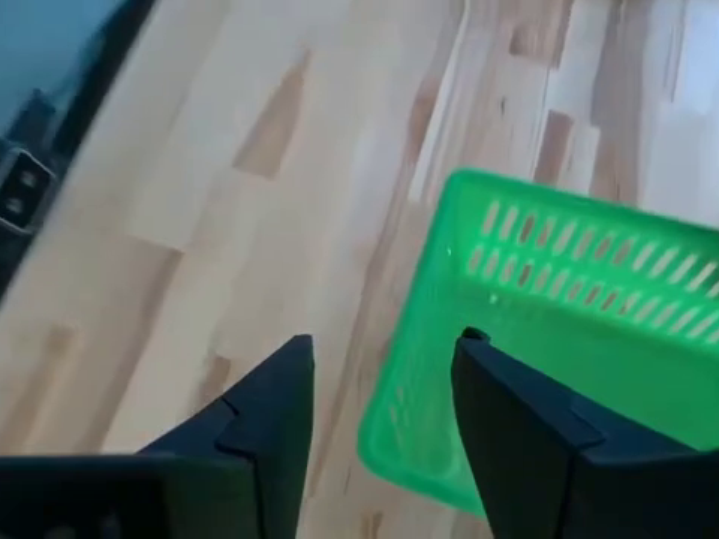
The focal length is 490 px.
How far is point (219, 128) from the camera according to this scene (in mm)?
348

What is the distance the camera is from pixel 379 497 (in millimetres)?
305

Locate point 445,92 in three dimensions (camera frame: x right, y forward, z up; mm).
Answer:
(67, 383, 139)

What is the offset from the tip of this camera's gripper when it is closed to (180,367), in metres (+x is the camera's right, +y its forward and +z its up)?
(-0.121, 0.196, -0.044)

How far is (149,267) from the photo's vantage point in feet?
1.040

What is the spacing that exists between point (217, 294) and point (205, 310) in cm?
1.3

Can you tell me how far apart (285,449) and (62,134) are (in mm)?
345

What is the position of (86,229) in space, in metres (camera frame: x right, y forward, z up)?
(-0.184, 0.317, 0.027)

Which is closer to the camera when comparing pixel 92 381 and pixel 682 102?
pixel 92 381

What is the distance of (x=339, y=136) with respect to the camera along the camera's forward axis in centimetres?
36.1

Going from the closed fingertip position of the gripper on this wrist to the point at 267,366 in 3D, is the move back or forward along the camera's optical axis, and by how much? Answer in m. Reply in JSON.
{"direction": "back", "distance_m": 0.023}

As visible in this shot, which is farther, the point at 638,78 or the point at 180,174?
the point at 638,78

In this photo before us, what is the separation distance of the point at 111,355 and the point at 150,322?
31 mm

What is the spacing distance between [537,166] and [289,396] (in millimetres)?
352

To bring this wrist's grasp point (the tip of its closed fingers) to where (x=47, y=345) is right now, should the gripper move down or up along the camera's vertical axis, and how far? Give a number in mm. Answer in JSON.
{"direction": "down", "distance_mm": 29}

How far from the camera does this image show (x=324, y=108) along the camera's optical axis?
36.5 cm

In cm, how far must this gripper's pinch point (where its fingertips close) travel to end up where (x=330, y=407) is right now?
21.7

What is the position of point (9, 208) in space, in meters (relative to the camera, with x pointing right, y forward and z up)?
(-0.208, 0.277, 0.036)

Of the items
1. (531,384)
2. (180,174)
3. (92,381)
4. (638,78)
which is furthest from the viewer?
(638,78)

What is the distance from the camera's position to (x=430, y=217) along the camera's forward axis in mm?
356

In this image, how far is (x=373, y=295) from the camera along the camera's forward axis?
335 millimetres

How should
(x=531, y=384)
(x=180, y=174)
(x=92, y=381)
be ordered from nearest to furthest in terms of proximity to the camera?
(x=531, y=384) → (x=92, y=381) → (x=180, y=174)

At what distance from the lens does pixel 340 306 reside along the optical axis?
0.330 metres

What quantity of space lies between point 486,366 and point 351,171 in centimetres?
28.3

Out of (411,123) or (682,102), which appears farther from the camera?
(682,102)

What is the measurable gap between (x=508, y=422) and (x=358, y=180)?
0.954 feet

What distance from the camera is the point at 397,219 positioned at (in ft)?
1.153
